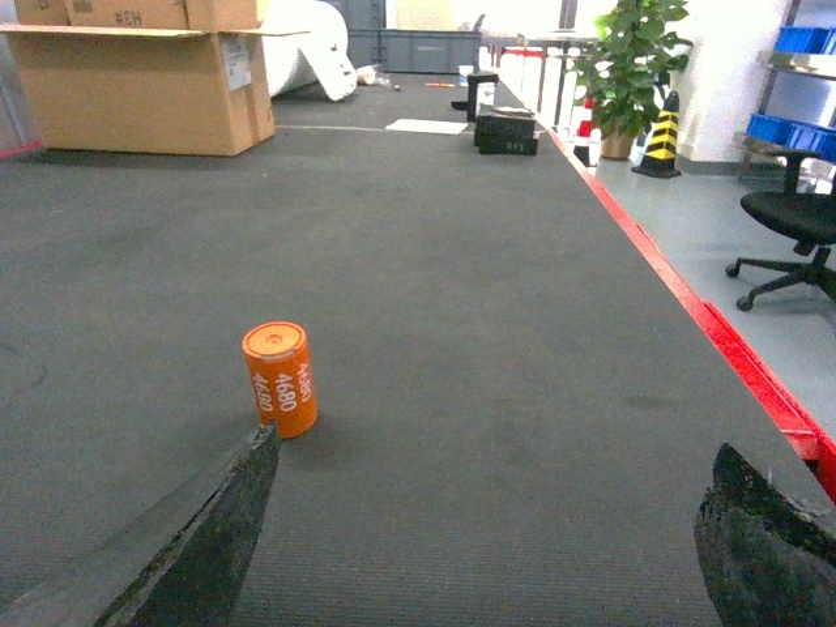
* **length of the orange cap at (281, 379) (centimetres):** 9.2
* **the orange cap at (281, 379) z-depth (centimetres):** 38.0
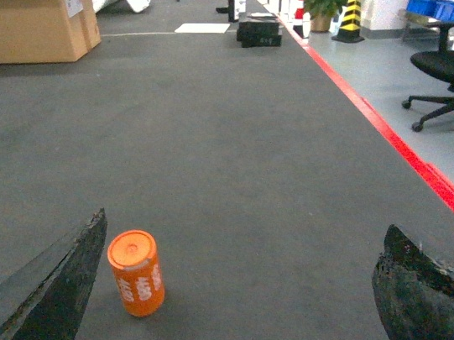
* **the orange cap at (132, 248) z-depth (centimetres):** 32.2
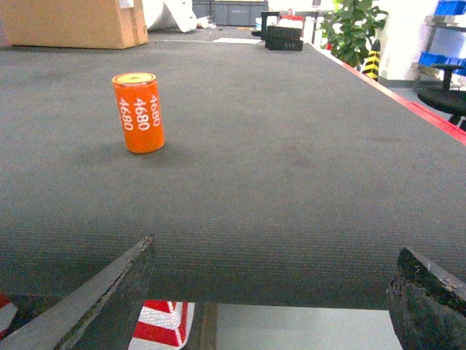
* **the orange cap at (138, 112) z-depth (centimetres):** 31.6
